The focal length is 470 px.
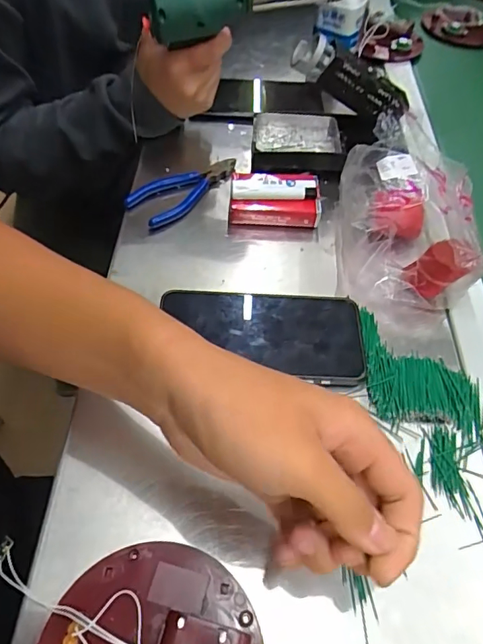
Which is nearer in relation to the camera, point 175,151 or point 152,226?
point 152,226

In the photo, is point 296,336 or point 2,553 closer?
point 2,553

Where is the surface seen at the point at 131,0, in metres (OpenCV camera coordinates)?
(-0.137, -0.400, 0.581)

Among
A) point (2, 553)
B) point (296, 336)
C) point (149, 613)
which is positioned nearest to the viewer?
point (149, 613)

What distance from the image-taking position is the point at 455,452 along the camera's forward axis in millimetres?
333

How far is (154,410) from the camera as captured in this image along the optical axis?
0.234 meters

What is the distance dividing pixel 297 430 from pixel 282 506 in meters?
0.083

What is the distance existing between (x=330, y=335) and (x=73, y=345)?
0.647 ft

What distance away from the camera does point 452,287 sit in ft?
1.281

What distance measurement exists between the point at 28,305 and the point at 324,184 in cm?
33.6

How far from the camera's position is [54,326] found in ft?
0.913

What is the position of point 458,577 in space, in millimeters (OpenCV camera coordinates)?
(135, 159, 290)

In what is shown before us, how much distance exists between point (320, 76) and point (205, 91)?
0.119 m

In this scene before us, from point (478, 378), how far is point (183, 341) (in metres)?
0.261

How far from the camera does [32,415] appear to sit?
1.099 metres

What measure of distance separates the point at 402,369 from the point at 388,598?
0.156 meters

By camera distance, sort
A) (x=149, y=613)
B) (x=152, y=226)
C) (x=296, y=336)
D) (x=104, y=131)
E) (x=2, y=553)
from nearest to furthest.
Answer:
(x=149, y=613) < (x=2, y=553) < (x=296, y=336) < (x=152, y=226) < (x=104, y=131)

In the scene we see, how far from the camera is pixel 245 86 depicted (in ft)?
1.923

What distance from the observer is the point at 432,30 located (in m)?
0.702

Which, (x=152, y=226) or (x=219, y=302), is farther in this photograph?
(x=152, y=226)

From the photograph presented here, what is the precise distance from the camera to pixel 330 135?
0.531 m

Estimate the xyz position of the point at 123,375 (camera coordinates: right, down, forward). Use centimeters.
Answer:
(-6.1, 2.7, 23.9)

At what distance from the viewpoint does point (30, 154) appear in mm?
553
